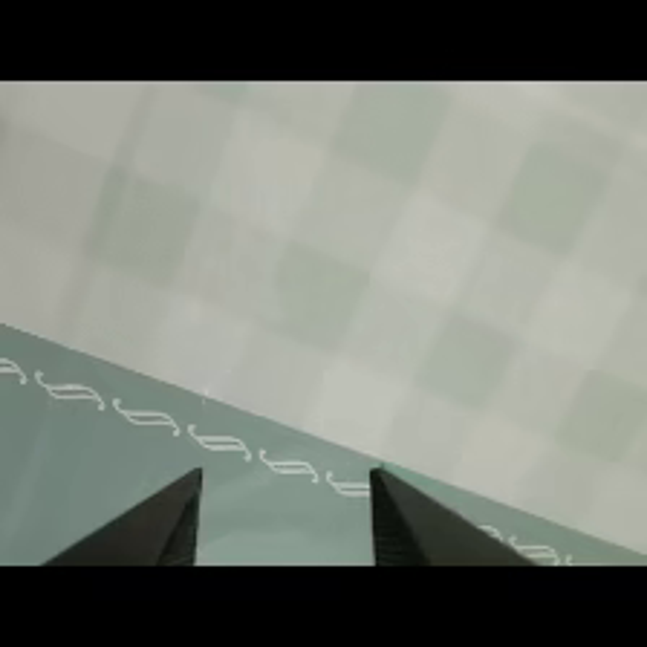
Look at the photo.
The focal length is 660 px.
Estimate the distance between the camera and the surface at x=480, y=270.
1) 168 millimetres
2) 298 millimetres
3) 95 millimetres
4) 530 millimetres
2
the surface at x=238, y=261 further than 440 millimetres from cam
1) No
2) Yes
1
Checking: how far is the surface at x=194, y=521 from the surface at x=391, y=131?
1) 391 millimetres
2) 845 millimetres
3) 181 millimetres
3
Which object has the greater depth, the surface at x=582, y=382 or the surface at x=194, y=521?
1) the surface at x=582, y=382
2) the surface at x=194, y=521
1
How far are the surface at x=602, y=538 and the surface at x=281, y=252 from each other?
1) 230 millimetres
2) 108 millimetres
1
